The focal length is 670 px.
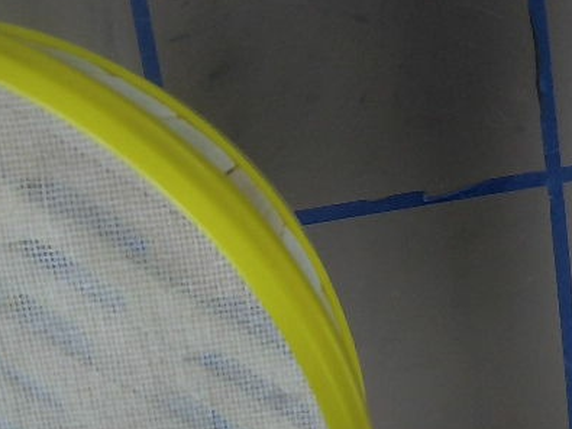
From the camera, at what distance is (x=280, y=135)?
0.418 meters

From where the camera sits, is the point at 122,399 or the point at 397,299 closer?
the point at 122,399

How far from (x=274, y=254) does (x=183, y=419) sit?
0.193 ft

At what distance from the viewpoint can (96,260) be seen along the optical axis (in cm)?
14.9

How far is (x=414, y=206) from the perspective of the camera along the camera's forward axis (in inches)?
16.62

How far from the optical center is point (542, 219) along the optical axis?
16.62 inches

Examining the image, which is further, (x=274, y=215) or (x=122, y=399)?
(x=122, y=399)

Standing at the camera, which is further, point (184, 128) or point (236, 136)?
point (236, 136)

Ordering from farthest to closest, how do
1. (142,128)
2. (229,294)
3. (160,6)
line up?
1. (160,6)
2. (229,294)
3. (142,128)

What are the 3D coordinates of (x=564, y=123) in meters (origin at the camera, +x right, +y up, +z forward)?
(0.174, 0.057, 0.415)

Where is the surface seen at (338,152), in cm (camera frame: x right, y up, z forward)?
(3.3, 3.8, 41.9)

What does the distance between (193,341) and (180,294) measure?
0.011 m

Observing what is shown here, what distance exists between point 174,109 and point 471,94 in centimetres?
32.6

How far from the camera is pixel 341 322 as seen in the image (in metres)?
0.139

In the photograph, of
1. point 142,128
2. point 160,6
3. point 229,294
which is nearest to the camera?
point 142,128

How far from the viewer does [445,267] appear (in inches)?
16.78

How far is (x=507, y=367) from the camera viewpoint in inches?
17.06

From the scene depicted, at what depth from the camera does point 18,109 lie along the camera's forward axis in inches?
5.55

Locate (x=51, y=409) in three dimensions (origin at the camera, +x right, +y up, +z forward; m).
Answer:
(-0.055, -0.045, 0.156)

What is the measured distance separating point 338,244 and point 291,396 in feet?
0.933

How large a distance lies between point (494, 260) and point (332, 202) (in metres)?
0.112

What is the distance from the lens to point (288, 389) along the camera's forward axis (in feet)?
0.470

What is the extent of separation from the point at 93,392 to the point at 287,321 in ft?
0.207
